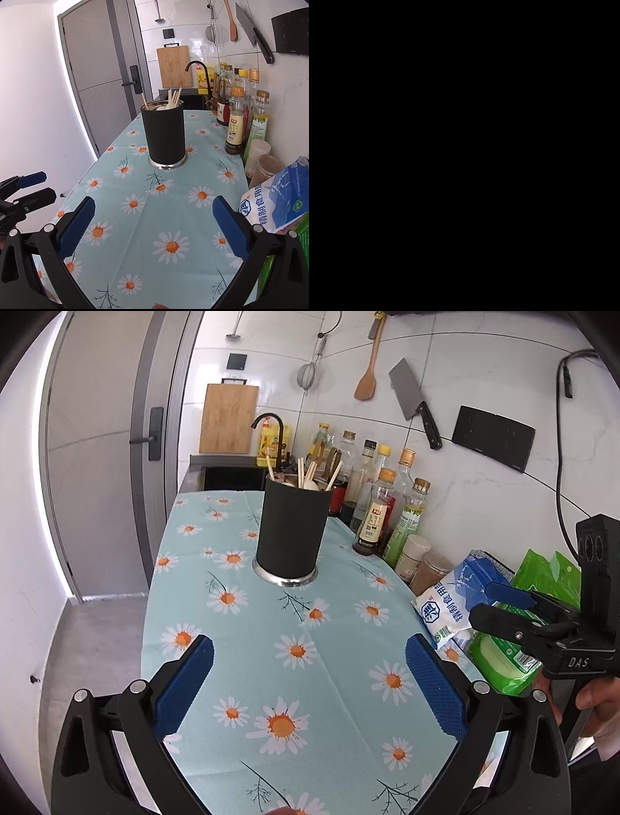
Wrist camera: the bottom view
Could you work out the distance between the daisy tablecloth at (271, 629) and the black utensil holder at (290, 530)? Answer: 0.144 m.
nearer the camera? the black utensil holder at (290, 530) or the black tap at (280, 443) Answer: The black utensil holder.
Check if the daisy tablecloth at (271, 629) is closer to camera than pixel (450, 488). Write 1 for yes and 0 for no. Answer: 1
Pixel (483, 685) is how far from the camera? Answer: 0.064 m.
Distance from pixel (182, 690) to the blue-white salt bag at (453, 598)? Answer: 0.402 m.
